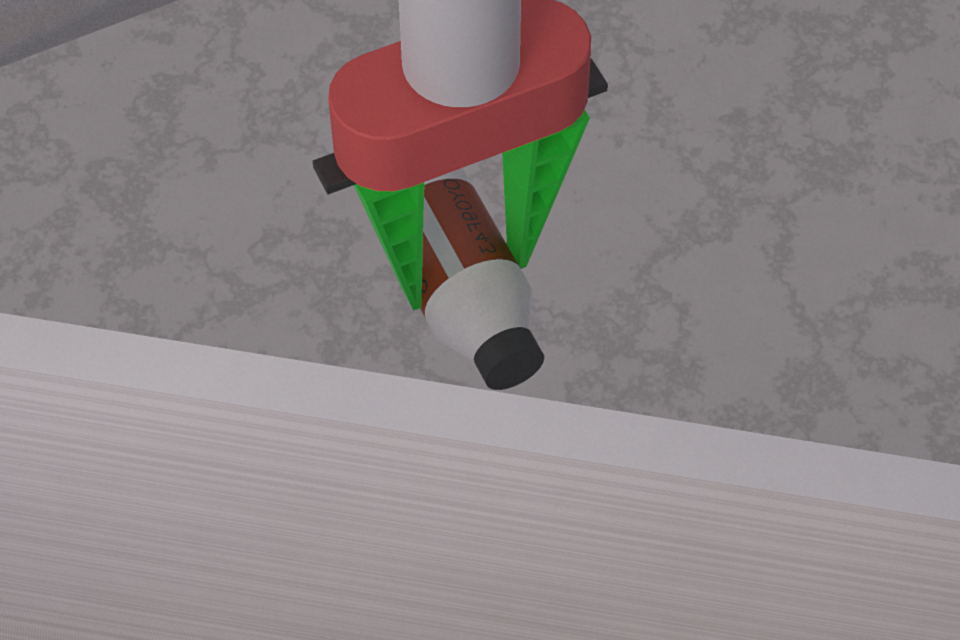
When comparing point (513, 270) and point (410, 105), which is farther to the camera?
point (513, 270)

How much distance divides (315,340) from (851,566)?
4.264 ft

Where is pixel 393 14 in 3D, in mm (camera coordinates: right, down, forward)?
(-90, -317, 2179)

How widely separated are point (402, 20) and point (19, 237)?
127.5 cm

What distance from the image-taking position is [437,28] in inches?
31.71

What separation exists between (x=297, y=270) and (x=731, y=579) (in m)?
1.320

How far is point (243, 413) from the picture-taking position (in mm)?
685

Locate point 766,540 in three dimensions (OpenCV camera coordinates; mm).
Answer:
(94, 73, 691)

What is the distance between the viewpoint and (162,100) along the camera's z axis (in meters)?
2.118

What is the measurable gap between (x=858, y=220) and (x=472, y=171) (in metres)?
0.379

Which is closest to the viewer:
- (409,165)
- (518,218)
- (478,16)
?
(478,16)

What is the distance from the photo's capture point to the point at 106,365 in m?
0.689

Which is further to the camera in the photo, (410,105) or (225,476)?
(410,105)

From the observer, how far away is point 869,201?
204.9 cm

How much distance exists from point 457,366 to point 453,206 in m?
0.970

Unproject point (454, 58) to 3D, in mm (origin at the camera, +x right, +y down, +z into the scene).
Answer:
(-10, -102, 818)

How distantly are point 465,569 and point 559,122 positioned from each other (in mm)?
218

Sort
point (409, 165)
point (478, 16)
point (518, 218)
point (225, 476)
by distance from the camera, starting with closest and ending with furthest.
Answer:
point (225, 476)
point (478, 16)
point (409, 165)
point (518, 218)

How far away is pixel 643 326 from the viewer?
1.972 metres

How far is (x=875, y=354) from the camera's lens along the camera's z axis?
6.412ft

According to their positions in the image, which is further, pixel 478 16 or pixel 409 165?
pixel 409 165

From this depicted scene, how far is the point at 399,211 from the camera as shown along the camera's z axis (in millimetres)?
898

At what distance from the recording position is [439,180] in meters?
0.991
